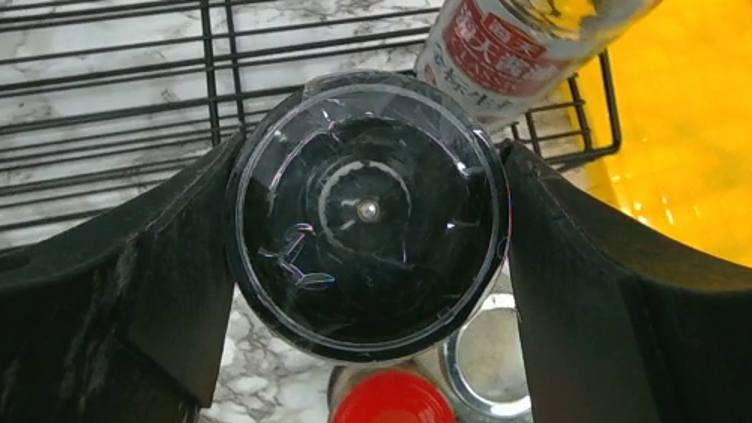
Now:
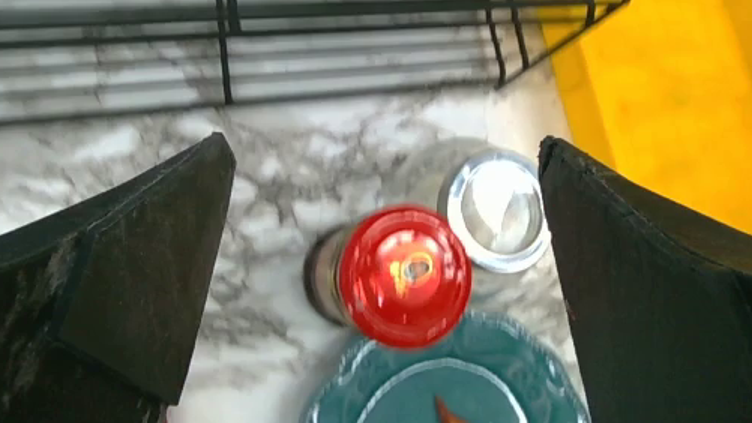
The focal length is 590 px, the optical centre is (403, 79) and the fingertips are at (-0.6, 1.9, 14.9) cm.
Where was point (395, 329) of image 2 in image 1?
out of view
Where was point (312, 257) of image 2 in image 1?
[332, 383]
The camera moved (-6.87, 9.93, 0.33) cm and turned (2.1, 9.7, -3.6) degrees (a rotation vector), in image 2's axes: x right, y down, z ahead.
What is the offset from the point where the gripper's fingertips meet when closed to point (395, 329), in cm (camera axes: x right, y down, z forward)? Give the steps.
Match in image 1: out of view, so can't triangulate
Depth ≈ 26.8 cm
Right of the camera = (x − centre x) × depth ÷ focal length = (395 − 403) × 26.8 ÷ 590 = -0.4 cm
Down from the camera = (y − centre y) × depth ÷ focal length = (329 − 79) × 26.8 ÷ 590 = 11.4 cm
Offset = (right, down, depth) − fingertips = (-0.4, 11.4, 26.8) − (-0.6, 1.9, 14.9) = (0.2, 9.5, 11.9) cm
Between the fingers? no
